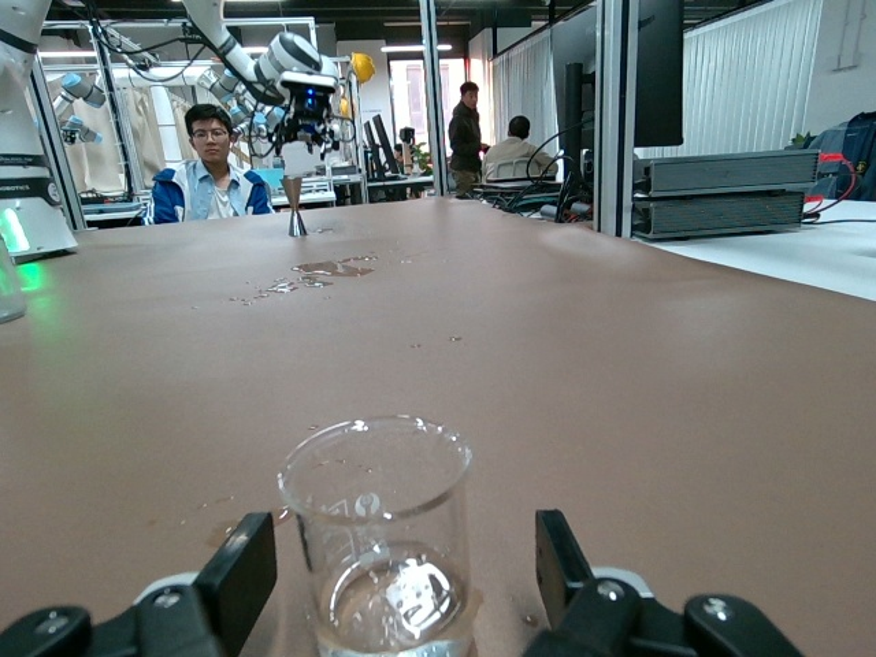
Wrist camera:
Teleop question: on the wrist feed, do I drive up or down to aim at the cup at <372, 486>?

up

